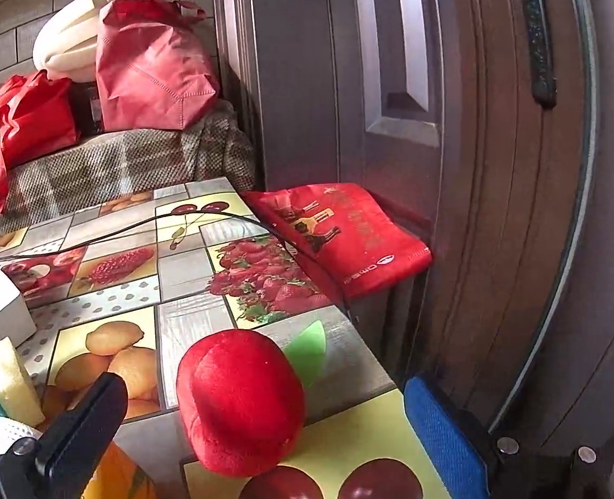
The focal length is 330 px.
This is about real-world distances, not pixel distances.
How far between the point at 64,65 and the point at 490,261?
2.917 feet

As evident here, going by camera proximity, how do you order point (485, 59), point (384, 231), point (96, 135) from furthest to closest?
point (96, 135) > point (384, 231) > point (485, 59)

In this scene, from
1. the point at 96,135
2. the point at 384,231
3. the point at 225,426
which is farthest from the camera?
the point at 96,135

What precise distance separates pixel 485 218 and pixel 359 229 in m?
0.353

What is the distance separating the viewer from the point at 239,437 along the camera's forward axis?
10.6 centimetres

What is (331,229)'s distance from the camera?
60.4 centimetres

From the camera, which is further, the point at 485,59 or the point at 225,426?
the point at 485,59

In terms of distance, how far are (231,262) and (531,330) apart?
0.278 m

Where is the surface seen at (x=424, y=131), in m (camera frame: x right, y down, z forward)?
(0.185, -0.185, 0.472)

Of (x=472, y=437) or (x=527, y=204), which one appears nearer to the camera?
(x=472, y=437)

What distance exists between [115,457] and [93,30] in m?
0.817

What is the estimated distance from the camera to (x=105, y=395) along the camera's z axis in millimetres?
80

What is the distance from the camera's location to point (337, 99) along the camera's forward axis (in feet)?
2.268

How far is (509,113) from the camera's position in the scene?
193mm

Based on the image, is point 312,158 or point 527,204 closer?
point 527,204

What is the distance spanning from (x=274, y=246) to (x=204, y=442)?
0.250 m

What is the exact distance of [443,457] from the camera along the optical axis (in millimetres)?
74

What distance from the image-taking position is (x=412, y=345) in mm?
594

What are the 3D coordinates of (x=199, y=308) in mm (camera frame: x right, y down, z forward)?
(-87, 48, 256)

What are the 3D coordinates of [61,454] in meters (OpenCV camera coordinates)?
(-0.057, 0.048, 0.051)

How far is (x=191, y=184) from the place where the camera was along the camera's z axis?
1.801 ft

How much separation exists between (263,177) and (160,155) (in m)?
0.231

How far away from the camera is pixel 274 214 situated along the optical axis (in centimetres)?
65.6
